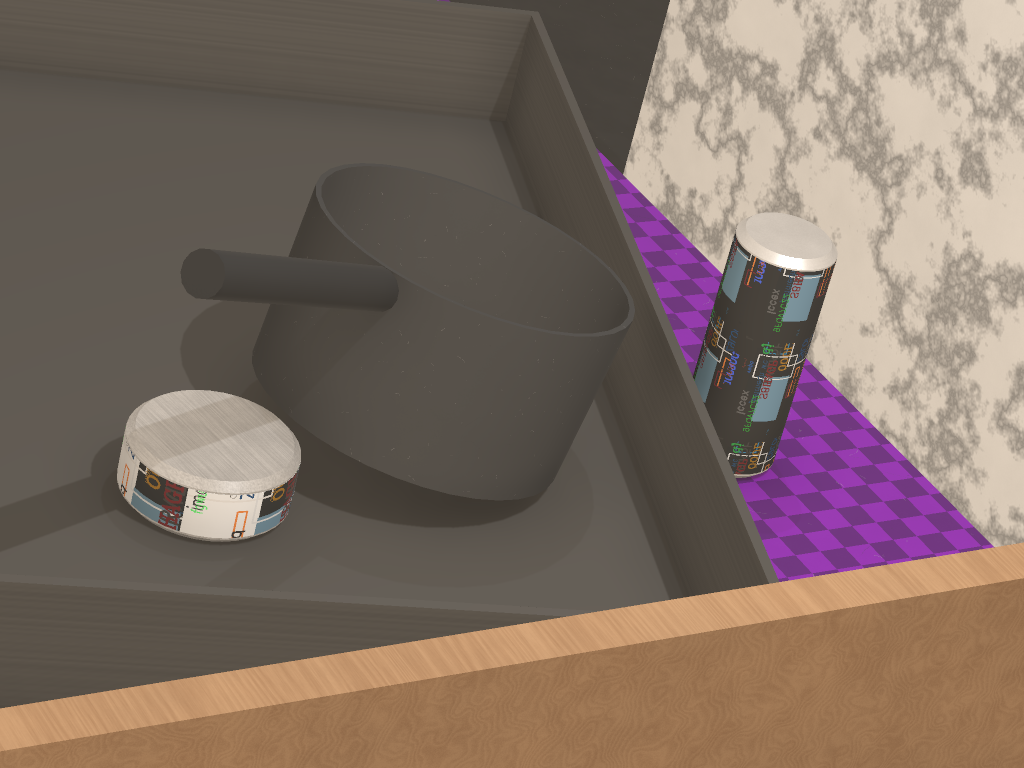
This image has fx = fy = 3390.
When you look at this picture and think about how far things are from the camera, which would you say is nearer, the point at column 922, row 400 or the point at column 48, row 535?
Answer:
The point at column 48, row 535.
If I'm looking through this camera, how far away is the can located at column 208, row 465?
Answer:
160 cm.
When you look at this picture and think about how far things are from the camera, which would you say is nearer, the pot located at column 420, row 347 or the point at column 216, row 229?
Answer:
The pot located at column 420, row 347.
When you look at this picture and think about how far things are from the camera, which would you say is nearer, the point at column 233, row 3 or the point at column 196, row 735?
Answer:
The point at column 196, row 735.
Could you estimate how far the point at column 507, row 615 is from the camera?
Answer:
149 cm.
What's the z-distance of the point at column 218, row 542 from the camera?
Answer:
161 cm.
How far apart are the can located at column 208, row 465 and the pot located at column 420, row 347 in real space, point to point?
Answer:
11 cm.
